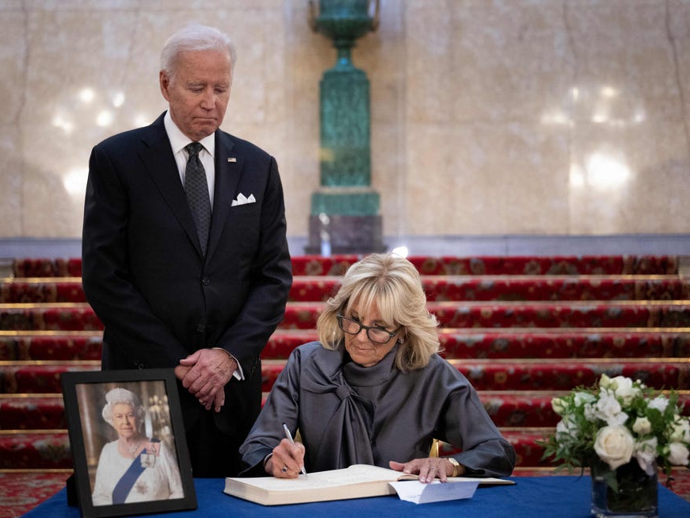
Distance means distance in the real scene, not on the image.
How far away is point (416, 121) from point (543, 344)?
327 centimetres

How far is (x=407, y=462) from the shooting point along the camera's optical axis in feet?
8.23

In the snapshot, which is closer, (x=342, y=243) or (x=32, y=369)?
(x=32, y=369)

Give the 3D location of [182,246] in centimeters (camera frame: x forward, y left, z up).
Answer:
(267, 46, 4)

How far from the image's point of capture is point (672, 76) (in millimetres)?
8713

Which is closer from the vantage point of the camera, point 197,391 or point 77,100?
point 197,391

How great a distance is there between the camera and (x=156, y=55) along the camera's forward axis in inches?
347

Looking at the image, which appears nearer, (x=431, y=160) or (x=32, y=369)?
(x=32, y=369)

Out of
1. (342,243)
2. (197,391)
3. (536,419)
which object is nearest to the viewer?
(197,391)

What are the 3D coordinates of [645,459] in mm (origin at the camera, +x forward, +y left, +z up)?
(1925, -607, -406)

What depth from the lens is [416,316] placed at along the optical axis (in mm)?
2683

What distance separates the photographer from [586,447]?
6.48 ft

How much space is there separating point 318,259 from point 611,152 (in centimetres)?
319

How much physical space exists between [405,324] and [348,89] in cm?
612

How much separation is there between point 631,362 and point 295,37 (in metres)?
4.47

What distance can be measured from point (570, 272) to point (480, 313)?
114cm

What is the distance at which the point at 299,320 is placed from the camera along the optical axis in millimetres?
6536

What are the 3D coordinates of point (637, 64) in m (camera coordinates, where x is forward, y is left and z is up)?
(8.71, -2.68, 1.78)

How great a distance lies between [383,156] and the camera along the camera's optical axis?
8.96 m

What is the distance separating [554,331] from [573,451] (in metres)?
4.66

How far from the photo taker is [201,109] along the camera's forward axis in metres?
2.59

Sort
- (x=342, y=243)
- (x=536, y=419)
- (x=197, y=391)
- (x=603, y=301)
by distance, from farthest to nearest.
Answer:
(x=342, y=243), (x=603, y=301), (x=536, y=419), (x=197, y=391)

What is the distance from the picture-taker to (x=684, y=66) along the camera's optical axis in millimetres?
8697
